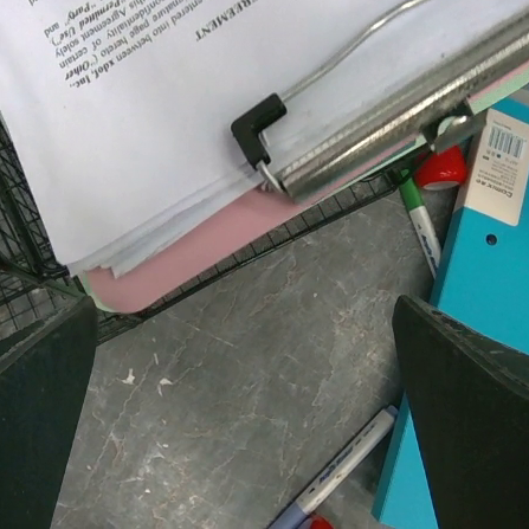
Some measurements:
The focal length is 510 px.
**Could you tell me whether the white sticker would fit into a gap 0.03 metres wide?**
Nope.

